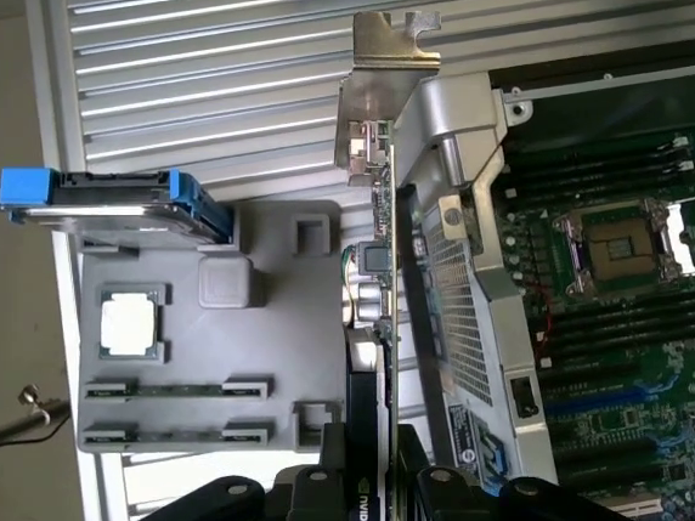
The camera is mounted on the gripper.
How far off is pixel (691, 287) from whoever took this picture, in centimeters?
39.7 cm.
Is the gpu located at (366, 436) in front of pixel (23, 152), as seen from the camera?
Yes.
Estimate the camera's range to pixel (270, 109). Measure in centimeters.
42.3 cm.
is the camera less than 10 cm away from pixel (414, 98)
No.
Find the depth of pixel (435, 165). Measure in centimeters.
28.9 cm.
